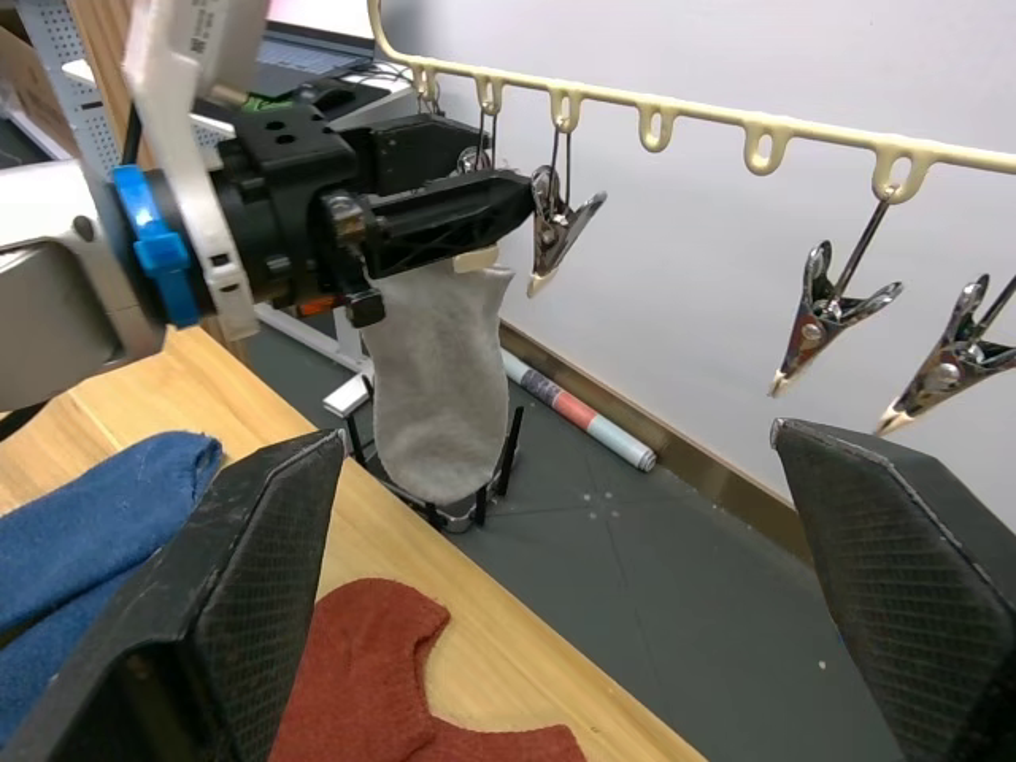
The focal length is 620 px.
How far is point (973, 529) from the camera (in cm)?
6.7
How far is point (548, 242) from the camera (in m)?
0.24
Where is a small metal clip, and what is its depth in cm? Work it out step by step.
Location: (827, 313)
Edges: (806, 266), (854, 325)
Apparent span = √((854 − 806)² + (325 − 266)²) = 76 px
Actual span ≈ 2.3 cm
Distance from the camera = focal length × actual span ÷ apparent span = 620 × 2.3 ÷ 76 = 18.8 cm
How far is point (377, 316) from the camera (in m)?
0.21
